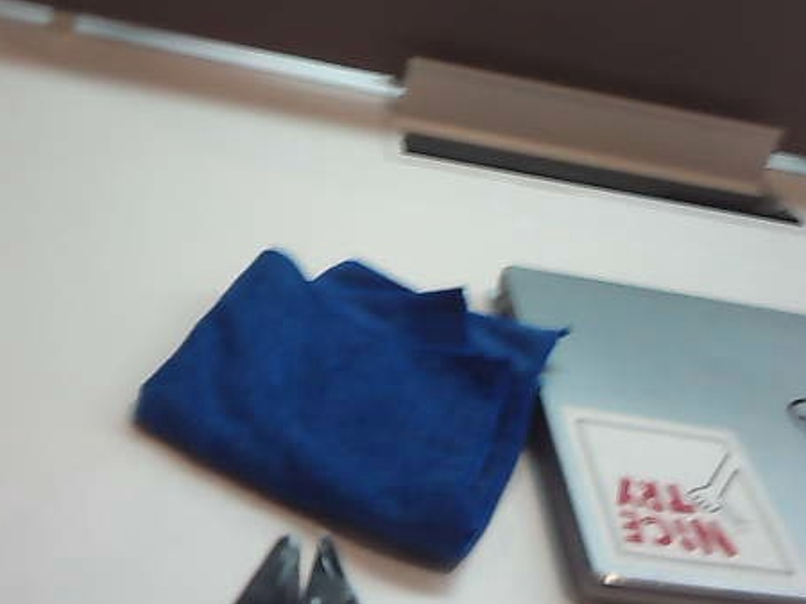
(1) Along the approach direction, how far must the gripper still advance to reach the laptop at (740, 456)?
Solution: 23.2 cm more.
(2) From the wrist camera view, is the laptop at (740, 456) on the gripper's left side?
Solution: No
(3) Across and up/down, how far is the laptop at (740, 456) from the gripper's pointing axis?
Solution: You'd move 17.8 cm right and 20.0 cm down.
